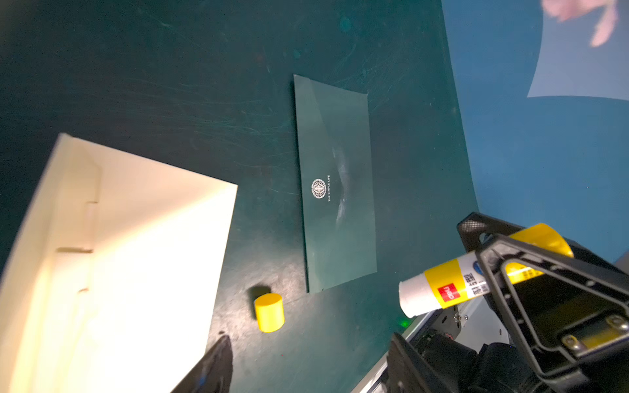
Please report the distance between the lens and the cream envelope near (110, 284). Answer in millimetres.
approx. 161 mm

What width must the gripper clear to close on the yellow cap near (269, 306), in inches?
approx. 1.0 in

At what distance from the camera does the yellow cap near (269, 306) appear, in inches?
approx. 8.0 in

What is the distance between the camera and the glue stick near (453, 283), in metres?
approx. 0.150 m

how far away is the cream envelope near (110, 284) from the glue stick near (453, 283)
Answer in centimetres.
approx. 24.5 cm

